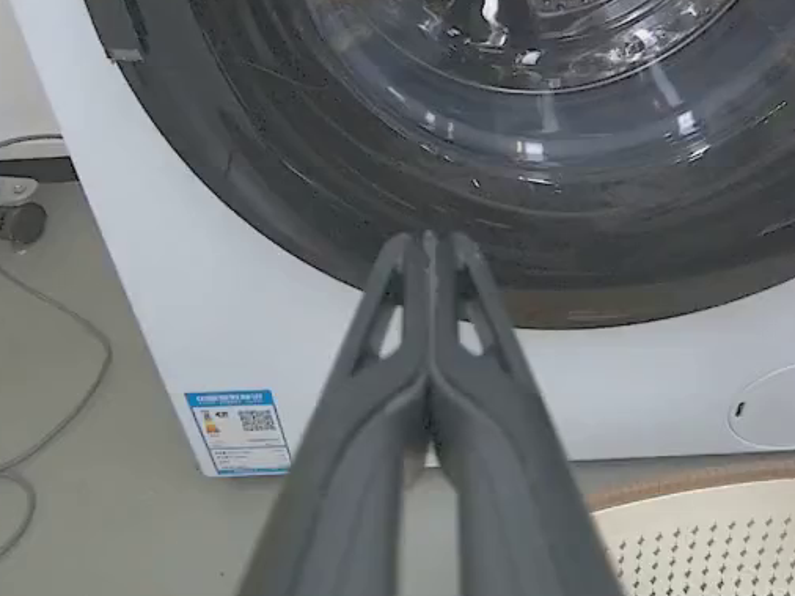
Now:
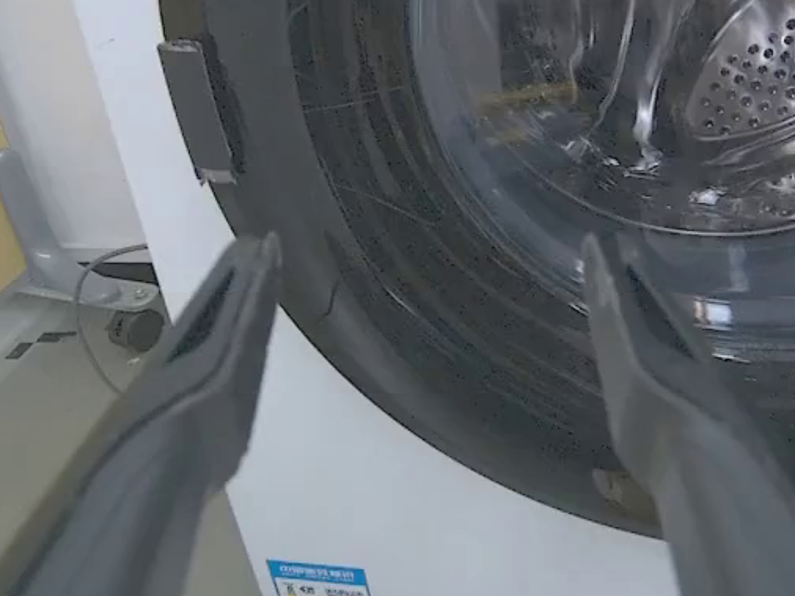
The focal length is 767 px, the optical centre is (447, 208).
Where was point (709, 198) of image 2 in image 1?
[530, 59]
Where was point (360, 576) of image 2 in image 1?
[267, 396]
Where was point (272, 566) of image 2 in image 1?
[189, 398]
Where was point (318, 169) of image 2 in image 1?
[211, 46]
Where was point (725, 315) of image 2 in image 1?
[538, 150]
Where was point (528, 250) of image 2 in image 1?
[390, 109]
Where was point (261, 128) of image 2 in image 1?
[160, 13]
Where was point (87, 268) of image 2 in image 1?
out of view
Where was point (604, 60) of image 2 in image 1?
out of view
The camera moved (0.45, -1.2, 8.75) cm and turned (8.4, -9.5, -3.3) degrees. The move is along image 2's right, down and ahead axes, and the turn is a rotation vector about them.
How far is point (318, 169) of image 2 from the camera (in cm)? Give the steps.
Match in image 1: (211, 46)
Lens distortion: small
Without the rotation = (211, 46) rotated by (-8.4, 9.5, 3.3) degrees = (354, 156)
Parallax in x = 354 - 318 = 36 px
Pixels from centre = 354 - 447 = -93 px
Depth = (focal length * move right - pixels from centre * move ahead) / parallax = (767 * 0.45 - (-93) * 8.75) / 36 = (345.15 - (-813.75)) / 36 = 1158.9 / 36 = 32.2 cm
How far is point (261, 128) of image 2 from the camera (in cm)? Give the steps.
Match in image 1: (160, 13)
Lens distortion: small
Without the rotation = (160, 13) rotated by (-8.4, 9.5, 3.3) degrees = (311, 124)
Parallax in x = 311 - 261 = 50 px
Pixels from centre = 311 - 447 = -136 px
Depth = (focal length * move right - pixels from centre * move ahead) / parallax = (767 * 0.45 - (-136) * 8.75) / 50 = (345.15 - (-1190)) / 50 = 1535.15 / 50 = 30.7 cm
